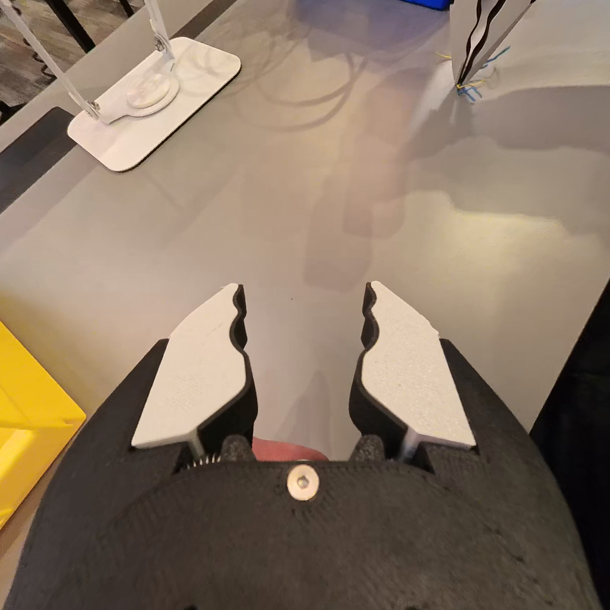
the yellow bin located at x=30, y=396 distance from viewpoint: 19 cm
pixel x=241, y=414 or pixel x=113, y=184 in front: pixel x=241, y=414
pixel x=372, y=128 range from camera: 27 cm
pixel x=420, y=45 depth value: 29 cm
